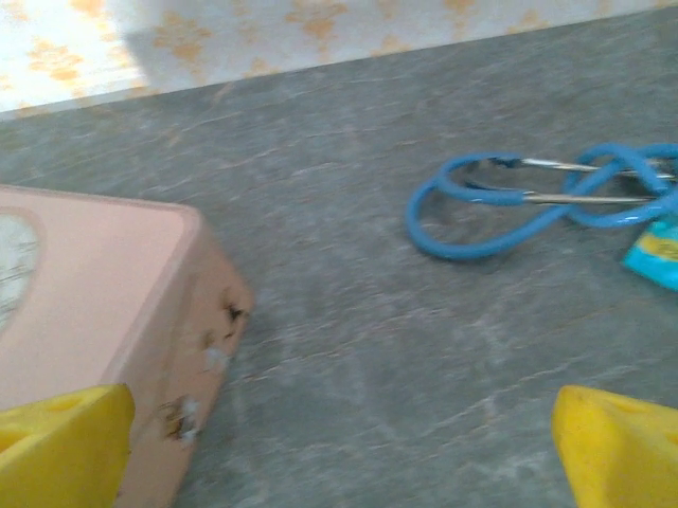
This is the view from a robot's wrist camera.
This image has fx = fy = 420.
Compared with the fingertips, the teal packet @ column 657, row 254 sits off to the side by 0.179 m right.
To be in line with the tin @ column 95, row 306, the fingertips should slide 0.110 m left.
The approach depth from the fingertips to the teal packet @ column 657, row 254 is about 0.142 m.
